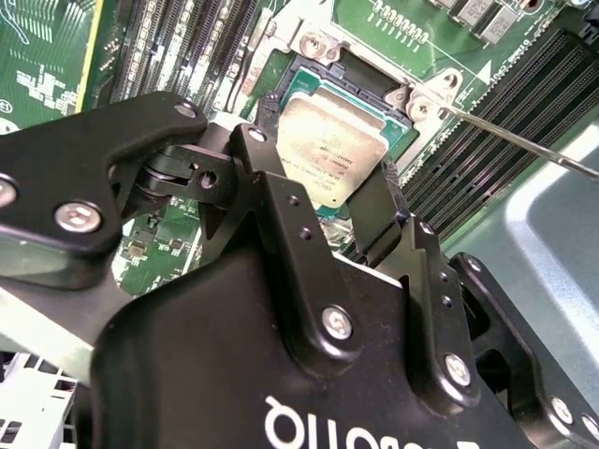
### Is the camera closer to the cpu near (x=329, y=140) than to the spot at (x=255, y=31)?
No.

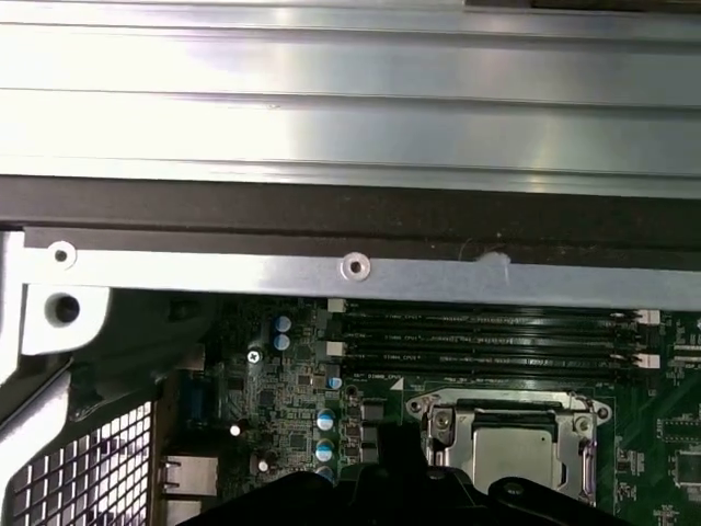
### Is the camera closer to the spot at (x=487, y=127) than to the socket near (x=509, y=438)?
No.

